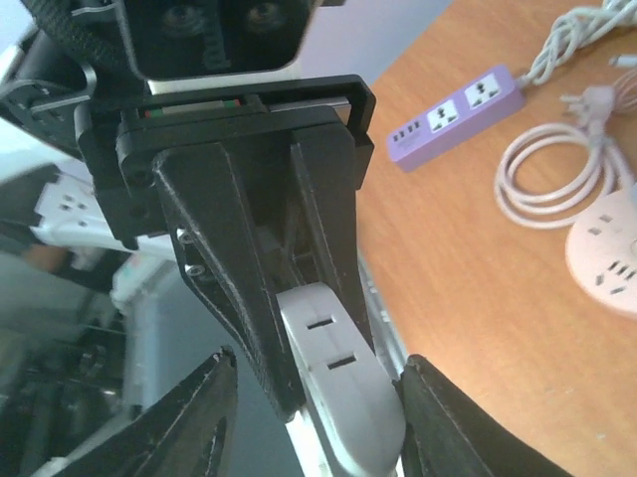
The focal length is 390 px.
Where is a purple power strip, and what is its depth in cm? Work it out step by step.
Position in the image: (492, 96)
Opposite edges: (390, 155), (516, 83)
Span in the image = √((516 - 390)² + (155 - 83)²) = 145 px
True span ≈ 15.7 cm
Depth = focal length · true span / span in the image = 390 · 15.7 / 145 = 42.2 cm
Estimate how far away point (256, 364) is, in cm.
10.9
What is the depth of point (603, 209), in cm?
31.0
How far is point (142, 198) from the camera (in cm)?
13.0
